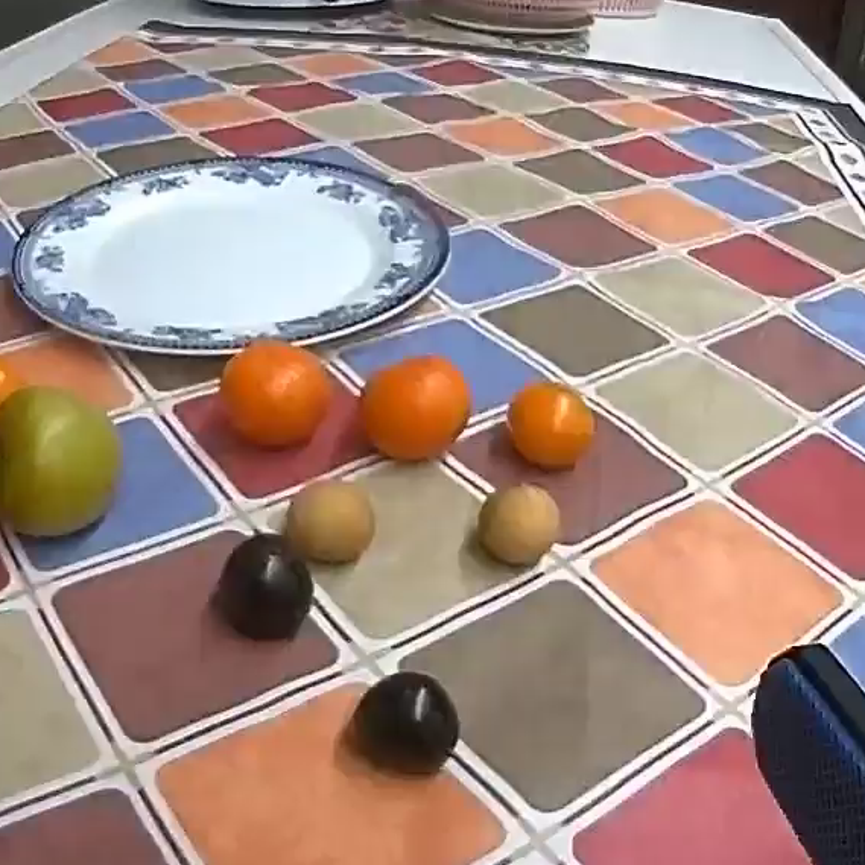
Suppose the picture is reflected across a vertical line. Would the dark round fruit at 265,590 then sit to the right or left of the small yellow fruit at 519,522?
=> Right
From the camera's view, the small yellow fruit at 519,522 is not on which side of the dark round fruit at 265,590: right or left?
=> Left
